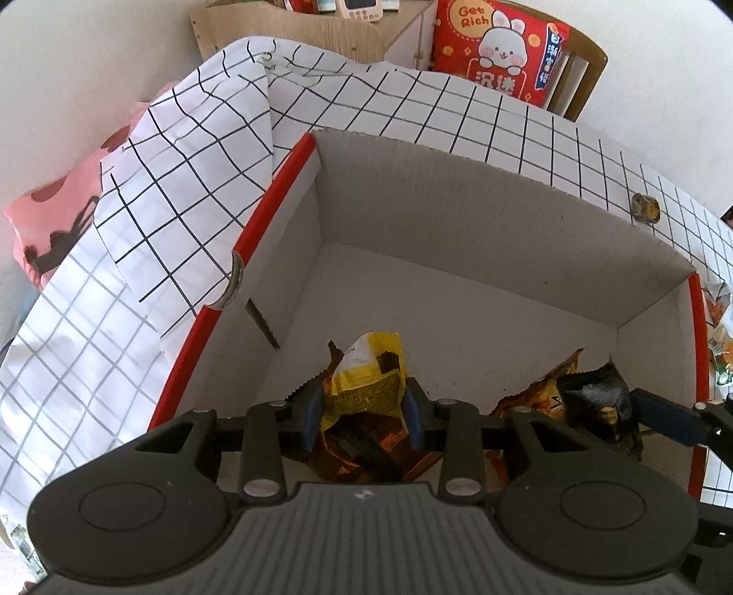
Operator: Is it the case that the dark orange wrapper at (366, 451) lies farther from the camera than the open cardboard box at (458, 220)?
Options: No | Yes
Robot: No
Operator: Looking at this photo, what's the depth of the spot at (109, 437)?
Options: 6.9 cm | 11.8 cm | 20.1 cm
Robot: 20.1 cm
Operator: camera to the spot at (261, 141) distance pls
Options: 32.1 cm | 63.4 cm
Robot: 32.1 cm
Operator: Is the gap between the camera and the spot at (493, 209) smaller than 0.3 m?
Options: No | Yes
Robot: Yes
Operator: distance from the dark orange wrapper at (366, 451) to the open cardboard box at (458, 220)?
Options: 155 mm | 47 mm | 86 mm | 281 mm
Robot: 155 mm
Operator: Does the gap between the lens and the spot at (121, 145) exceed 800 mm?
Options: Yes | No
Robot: No
